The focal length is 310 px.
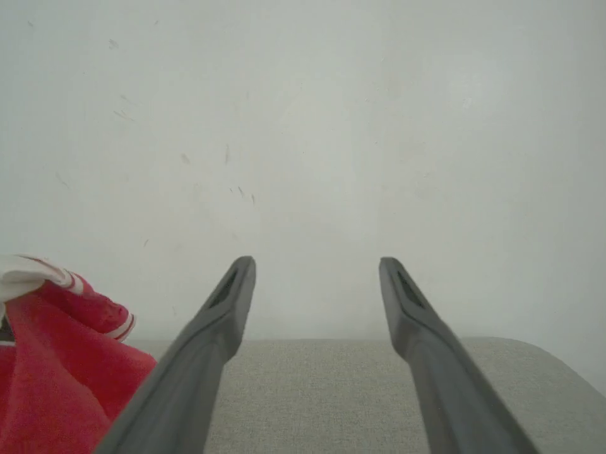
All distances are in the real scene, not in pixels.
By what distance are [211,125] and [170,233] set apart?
18.3 centimetres

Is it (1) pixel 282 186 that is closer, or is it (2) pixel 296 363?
(2) pixel 296 363

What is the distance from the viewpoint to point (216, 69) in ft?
1.418

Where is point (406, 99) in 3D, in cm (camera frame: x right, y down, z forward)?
(14.6, -17.9, 43.2)

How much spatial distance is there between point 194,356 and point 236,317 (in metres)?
0.017

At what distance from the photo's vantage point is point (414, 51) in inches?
16.27

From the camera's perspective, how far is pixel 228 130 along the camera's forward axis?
0.455m

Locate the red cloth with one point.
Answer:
[42, 379]

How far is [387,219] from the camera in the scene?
1.585ft

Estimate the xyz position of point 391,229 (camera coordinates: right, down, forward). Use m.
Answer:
(0.139, 0.005, 0.488)

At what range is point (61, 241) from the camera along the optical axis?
518 mm

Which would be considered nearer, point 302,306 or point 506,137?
point 506,137

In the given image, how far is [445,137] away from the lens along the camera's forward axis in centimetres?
44.3

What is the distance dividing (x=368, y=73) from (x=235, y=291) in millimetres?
418

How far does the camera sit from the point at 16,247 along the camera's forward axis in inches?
20.70

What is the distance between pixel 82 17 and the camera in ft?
1.383

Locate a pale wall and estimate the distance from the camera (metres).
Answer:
(320,125), 0.447 metres

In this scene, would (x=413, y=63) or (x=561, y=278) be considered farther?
(x=561, y=278)

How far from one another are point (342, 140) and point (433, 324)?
0.405 meters
